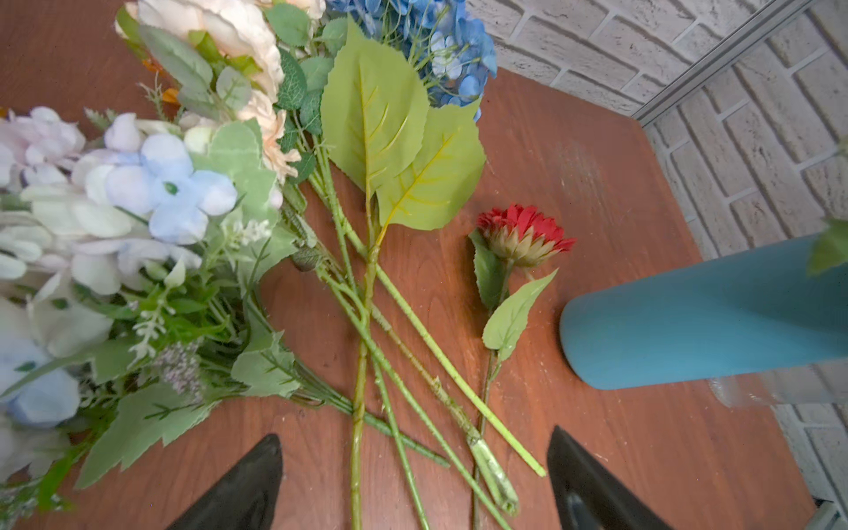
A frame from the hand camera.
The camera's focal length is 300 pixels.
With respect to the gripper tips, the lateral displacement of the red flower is 10.6 centimetres right.
